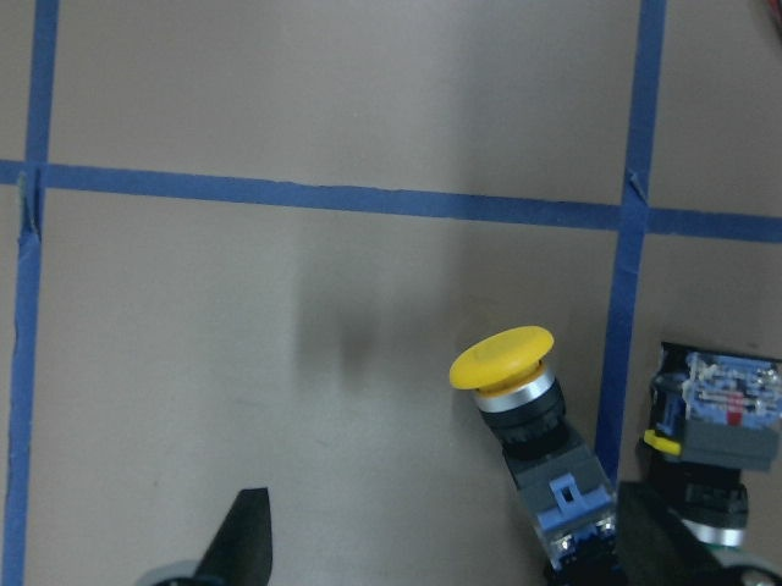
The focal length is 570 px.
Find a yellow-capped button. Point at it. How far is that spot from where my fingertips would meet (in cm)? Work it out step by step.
Where the fingertips would meet: at (438, 498), depth ≈ 16.0 cm
Yellow-capped button: at (501, 363), depth ≈ 18.5 cm
Forward = object depth - fingertip depth = 18.5 - 16.0 = 2.5 cm
Right of the fingertips ≈ 2.3 cm
Down from the fingertips ≈ -3.5 cm
Straight-line distance = √(forward² + right² + down²) = √(2.5² + 2.3² + (-3.5)²) = 4.9 cm
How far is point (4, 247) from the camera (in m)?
0.231
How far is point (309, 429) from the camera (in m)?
0.229
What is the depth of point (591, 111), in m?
0.219
